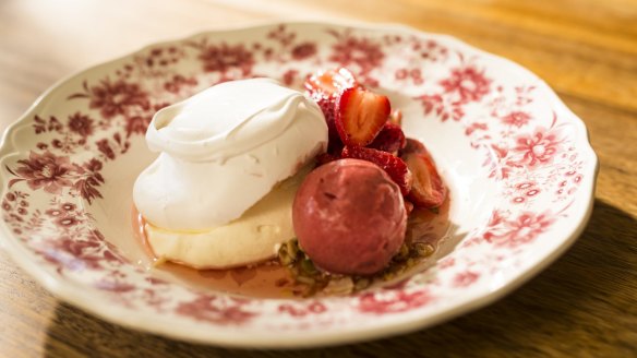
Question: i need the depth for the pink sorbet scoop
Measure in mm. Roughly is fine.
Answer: 385

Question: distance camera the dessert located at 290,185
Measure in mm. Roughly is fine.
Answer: 422

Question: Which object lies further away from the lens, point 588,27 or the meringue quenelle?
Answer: point 588,27

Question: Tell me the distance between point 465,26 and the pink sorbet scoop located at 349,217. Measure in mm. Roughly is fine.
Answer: 253

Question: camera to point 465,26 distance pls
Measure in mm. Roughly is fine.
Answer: 603

